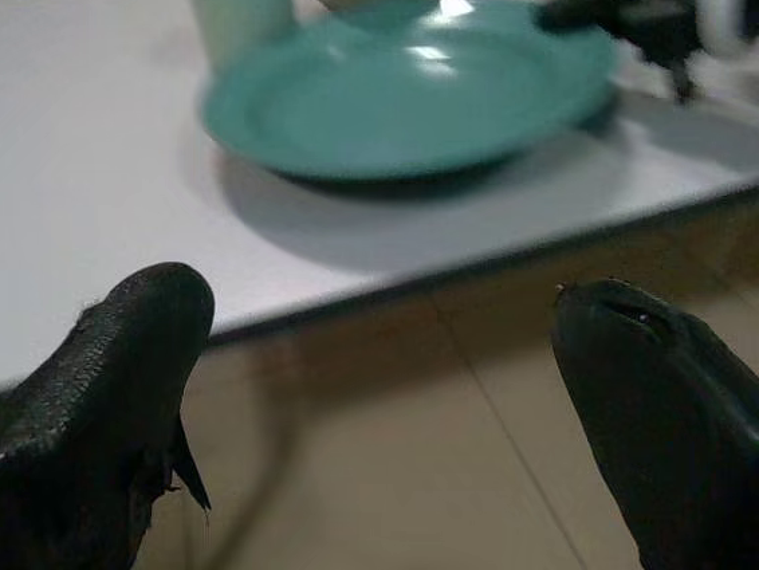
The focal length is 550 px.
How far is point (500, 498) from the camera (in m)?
0.803
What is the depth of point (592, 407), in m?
0.087
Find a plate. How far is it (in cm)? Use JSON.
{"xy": [405, 87], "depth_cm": 36.4}
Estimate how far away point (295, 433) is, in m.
0.883
